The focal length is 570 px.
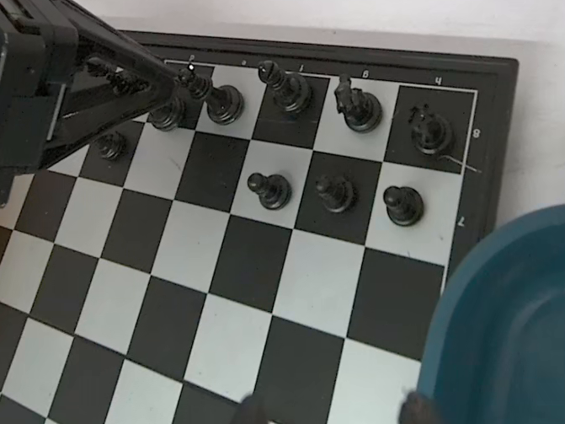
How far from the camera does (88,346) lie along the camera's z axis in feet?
1.00

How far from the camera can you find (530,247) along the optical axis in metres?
0.18

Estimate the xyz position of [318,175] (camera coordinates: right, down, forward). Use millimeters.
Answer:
(17, -17, 264)

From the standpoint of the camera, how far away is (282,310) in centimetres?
26.0

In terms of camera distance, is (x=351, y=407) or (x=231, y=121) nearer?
(x=351, y=407)

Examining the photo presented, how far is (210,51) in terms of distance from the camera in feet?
1.02

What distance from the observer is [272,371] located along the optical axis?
25.7cm

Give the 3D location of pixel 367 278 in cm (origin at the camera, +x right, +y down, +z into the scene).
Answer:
(3.6, 2.4, 24.5)

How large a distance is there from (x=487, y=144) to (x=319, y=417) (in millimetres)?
124

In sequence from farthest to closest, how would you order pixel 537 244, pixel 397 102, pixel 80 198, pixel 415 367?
1. pixel 80 198
2. pixel 397 102
3. pixel 415 367
4. pixel 537 244

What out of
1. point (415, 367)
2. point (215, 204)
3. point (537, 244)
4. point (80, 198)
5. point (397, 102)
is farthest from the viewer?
point (80, 198)

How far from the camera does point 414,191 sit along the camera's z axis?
238 millimetres

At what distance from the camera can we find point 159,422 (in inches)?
10.93

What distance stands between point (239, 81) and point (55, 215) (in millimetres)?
130

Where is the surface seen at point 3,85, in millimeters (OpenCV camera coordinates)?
(-93, -41, 193)

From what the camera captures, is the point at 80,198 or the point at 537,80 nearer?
the point at 537,80

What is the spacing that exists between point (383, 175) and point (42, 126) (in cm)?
13.8

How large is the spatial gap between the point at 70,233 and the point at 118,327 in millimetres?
62

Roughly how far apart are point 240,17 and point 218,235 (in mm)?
130

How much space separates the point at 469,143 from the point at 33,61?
0.17 m

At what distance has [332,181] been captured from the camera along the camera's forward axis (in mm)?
247

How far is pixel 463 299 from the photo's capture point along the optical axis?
0.18 metres

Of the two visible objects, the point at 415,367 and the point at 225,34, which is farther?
the point at 225,34
